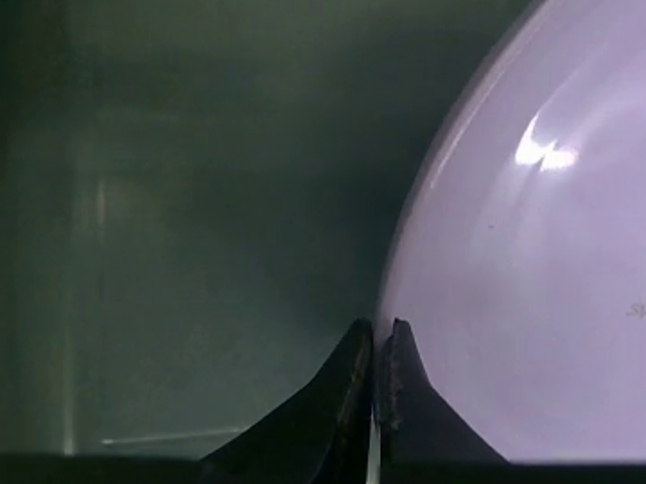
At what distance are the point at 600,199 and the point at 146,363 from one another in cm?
14.4

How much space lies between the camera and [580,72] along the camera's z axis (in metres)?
0.134

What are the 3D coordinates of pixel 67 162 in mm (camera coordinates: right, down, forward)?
(-71, -22, 206)

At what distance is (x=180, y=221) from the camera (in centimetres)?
21.9

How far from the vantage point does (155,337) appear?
223 millimetres

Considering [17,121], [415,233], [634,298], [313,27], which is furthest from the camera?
[313,27]

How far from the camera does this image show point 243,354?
232 millimetres

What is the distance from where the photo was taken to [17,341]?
0.203m

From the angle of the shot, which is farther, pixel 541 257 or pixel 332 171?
pixel 332 171

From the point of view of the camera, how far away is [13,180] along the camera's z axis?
0.643 ft

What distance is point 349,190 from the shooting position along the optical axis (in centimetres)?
23.1

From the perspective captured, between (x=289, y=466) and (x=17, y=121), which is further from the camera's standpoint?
(x=17, y=121)

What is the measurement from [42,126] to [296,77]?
73mm

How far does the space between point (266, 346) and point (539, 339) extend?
0.321 ft

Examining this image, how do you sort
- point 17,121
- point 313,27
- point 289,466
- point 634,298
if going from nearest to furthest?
point 289,466
point 634,298
point 17,121
point 313,27

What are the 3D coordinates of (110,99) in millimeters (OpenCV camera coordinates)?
(-59, -40, 207)

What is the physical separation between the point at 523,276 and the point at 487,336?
0.016 metres

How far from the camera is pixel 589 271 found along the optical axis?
16.0 centimetres

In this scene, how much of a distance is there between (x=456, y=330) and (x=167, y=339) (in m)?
0.103

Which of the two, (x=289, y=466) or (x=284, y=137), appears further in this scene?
(x=284, y=137)

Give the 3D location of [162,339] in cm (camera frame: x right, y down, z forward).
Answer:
(-4.9, 3.0, 22.4)

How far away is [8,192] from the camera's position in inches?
7.63

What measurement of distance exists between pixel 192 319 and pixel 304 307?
0.035 meters
